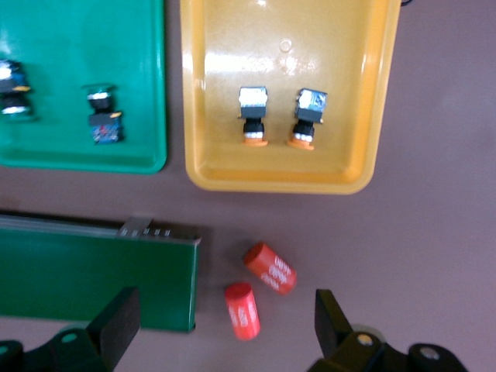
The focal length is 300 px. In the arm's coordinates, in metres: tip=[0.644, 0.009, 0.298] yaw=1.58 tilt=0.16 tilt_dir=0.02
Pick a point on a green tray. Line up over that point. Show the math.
Green tray: at (71, 44)
Where the gripper would land: (240, 174)
Gap right in the picture ≈ -0.223 m
Gap up in the picture ≈ 0.179 m
Picture right, in the arm's axes = (cos(yaw), sin(yaw)) = (cos(1.58), sin(1.58)) = (-0.009, 1.000)
Picture up, in the arm's axes = (-sin(yaw), cos(yaw)) = (-1.000, -0.009)
Move = gap right · picture right + gap up · picture up = -0.223 · (-0.009, 1.000) + 0.179 · (-1.000, -0.009) = (-0.177, -0.225) m
Goal = tip + move = (0.644, 0.009) + (-0.177, -0.225) = (0.467, -0.216) m
Length of the move = √((-0.177)² + (-0.225)²) = 0.286 m
Already lined up (within 0.02 m)? 0.286 ≥ 0.02, so no
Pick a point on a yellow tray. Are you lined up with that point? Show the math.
Yellow tray: at (338, 40)
Where the gripper would land: (240, 174)
Gap right in the picture ≈ 0.133 m
Gap up in the picture ≈ 0.181 m
Picture right, in the arm's axes = (cos(yaw), sin(yaw)) = (cos(1.58), sin(1.58)) = (-0.009, 1.000)
Picture up, in the arm's axes = (-sin(yaw), cos(yaw)) = (-1.000, -0.009)
Move = gap right · picture right + gap up · picture up = 0.133 · (-0.009, 1.000) + 0.181 · (-1.000, -0.009) = (-0.182, 0.131) m
Goal = tip + move = (0.644, 0.009) + (-0.182, 0.131) = (0.462, 0.140) m
Length of the move = √((-0.182)² + 0.131²) = 0.224 m
Lined up (within 0.02 m)? 0.224 ≥ 0.02, so no
